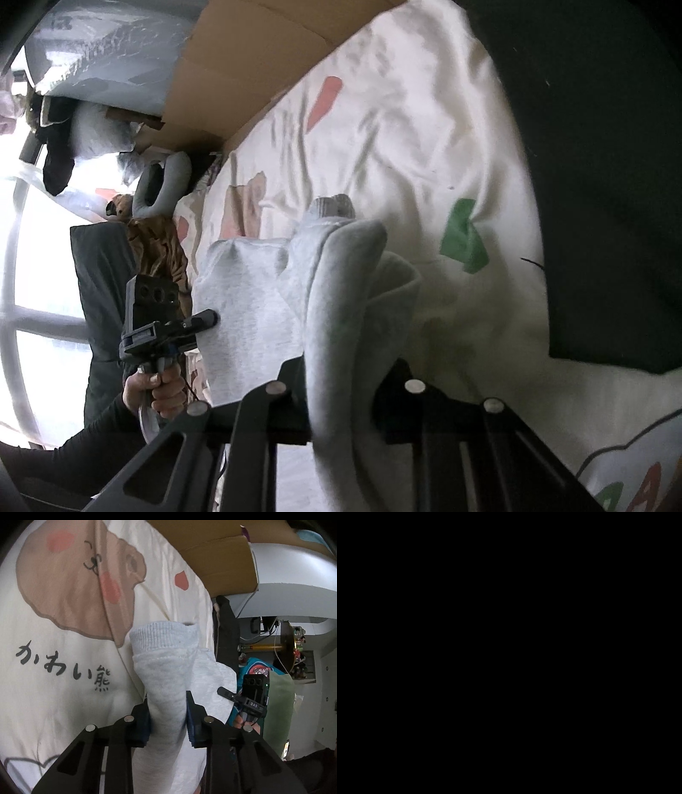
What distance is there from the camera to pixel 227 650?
37.2 cm

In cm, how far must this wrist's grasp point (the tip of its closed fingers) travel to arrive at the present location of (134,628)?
8.0

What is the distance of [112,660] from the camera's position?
0.111m

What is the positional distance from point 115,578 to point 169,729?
0.154 m

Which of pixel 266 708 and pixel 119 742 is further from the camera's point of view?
pixel 266 708

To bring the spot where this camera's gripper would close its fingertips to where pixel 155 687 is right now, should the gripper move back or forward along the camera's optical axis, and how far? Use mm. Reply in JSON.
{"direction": "back", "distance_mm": 42}

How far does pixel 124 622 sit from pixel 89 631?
4.1cm

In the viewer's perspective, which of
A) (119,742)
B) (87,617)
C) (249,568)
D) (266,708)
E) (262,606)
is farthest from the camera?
(262,606)

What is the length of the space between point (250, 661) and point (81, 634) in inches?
24.09

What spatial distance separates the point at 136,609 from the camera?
5.40 inches

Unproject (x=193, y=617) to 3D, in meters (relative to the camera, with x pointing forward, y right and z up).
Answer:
(0.273, 0.051, 0.097)

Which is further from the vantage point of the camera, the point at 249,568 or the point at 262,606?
the point at 262,606

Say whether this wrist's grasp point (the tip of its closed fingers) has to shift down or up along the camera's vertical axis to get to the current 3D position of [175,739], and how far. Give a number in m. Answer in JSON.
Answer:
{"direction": "down", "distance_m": 0.032}

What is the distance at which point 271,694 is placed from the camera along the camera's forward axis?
16.69 inches

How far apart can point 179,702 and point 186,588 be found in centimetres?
25.5

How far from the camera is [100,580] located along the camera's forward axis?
9.3 centimetres

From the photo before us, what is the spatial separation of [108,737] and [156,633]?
7.6 cm

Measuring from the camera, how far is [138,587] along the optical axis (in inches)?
5.42

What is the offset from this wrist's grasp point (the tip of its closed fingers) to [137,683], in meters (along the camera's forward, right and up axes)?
(0.002, -0.035, 0.011)

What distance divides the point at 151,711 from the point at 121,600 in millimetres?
111

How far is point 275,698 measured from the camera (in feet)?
1.344

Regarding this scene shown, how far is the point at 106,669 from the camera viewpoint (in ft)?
0.344

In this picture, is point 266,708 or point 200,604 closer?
point 266,708

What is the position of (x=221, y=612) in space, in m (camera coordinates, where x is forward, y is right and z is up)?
(0.345, 0.155, 0.145)

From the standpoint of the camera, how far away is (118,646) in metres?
0.117

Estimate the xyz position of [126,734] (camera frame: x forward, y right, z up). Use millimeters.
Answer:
(66, -26, -44)

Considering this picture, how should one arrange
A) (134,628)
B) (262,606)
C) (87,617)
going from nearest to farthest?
(87,617) → (134,628) → (262,606)
